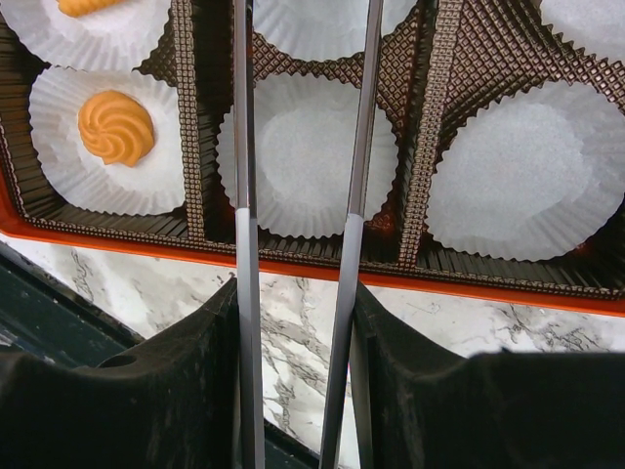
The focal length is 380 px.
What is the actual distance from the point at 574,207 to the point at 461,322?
95 mm

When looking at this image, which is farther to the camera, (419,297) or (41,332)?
(41,332)

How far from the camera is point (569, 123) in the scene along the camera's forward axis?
0.17 m

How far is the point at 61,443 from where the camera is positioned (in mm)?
40

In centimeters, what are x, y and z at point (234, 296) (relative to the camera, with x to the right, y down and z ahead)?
(-2.5, 1.8, 11.9)

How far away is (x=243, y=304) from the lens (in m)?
0.11

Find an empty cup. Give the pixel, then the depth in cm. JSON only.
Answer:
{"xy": [308, 156], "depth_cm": 20.7}

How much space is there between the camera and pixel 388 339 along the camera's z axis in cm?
8.4

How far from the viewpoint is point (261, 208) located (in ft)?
0.68

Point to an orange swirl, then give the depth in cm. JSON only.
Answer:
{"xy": [116, 128], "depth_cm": 20.8}

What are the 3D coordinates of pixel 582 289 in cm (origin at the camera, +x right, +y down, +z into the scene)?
(12.1, 2.4, 17.2)

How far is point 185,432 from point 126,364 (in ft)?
0.05

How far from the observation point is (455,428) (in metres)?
0.04

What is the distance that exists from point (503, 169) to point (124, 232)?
198 mm

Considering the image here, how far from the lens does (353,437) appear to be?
29.8 cm

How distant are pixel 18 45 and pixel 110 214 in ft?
0.30

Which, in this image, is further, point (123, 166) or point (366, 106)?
point (123, 166)

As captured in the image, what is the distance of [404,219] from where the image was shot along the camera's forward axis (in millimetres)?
172

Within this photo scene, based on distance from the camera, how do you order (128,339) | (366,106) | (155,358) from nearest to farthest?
(155,358) < (366,106) < (128,339)
